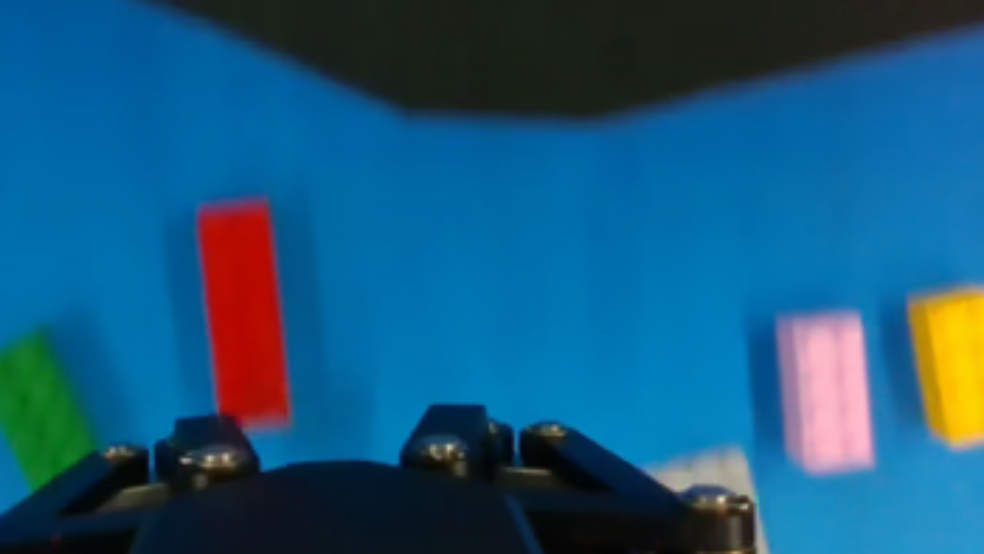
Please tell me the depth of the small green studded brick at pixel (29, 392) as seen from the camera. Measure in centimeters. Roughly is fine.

around 28 cm

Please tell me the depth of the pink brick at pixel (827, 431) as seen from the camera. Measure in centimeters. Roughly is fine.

around 29 cm

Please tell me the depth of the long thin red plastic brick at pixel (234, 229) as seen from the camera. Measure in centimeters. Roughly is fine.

around 29 cm

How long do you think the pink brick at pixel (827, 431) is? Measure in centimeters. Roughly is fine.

around 4 cm

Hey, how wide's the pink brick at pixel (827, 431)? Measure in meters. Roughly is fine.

around 0.02 m

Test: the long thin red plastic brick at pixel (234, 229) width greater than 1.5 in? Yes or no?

no

